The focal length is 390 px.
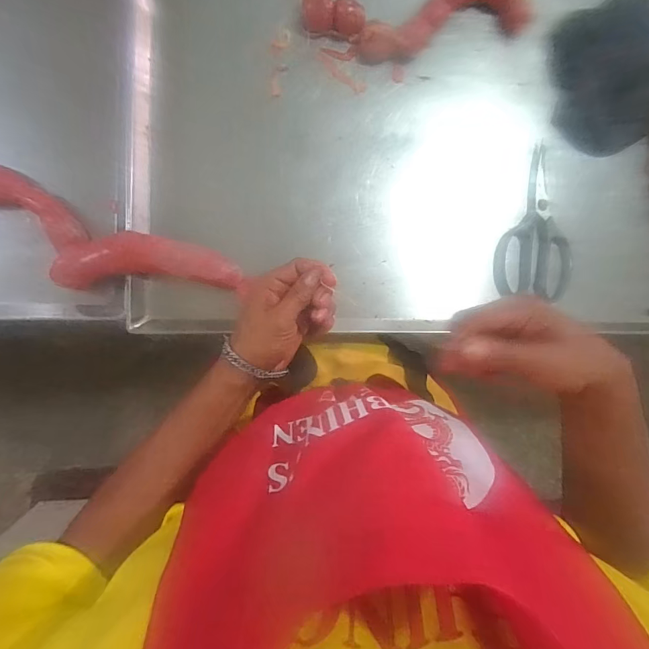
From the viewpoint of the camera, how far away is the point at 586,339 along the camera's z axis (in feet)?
0.891

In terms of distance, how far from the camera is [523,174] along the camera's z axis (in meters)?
0.493

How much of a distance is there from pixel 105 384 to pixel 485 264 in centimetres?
137.9

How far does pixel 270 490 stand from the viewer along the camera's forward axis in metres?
0.235

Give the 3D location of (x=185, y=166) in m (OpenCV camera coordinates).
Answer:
(-0.150, -0.174, 0.428)

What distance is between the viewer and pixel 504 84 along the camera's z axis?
0.485 metres

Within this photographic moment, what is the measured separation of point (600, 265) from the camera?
0.538m

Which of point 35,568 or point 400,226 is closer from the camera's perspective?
point 35,568

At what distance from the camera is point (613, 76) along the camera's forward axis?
48.0 centimetres

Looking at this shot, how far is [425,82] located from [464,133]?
8.0 centimetres

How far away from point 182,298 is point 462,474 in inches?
13.99

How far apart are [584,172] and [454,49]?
24.2cm

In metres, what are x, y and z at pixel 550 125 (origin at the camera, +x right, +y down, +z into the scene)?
(0.305, -0.269, 0.494)

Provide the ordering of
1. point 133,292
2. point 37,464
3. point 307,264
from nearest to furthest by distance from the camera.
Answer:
point 307,264 → point 133,292 → point 37,464

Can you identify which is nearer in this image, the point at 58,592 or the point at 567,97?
the point at 58,592

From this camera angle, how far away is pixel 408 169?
18.54 inches

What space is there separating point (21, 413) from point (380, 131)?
4.407 ft

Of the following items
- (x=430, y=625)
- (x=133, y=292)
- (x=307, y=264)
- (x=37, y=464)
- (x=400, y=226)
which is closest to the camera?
(x=430, y=625)

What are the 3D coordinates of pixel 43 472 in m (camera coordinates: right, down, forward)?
(-0.844, 0.443, 1.261)

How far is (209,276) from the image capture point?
1.386ft

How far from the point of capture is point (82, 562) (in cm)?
30.7

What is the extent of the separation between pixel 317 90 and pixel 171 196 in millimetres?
210

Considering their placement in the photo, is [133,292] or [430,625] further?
[133,292]
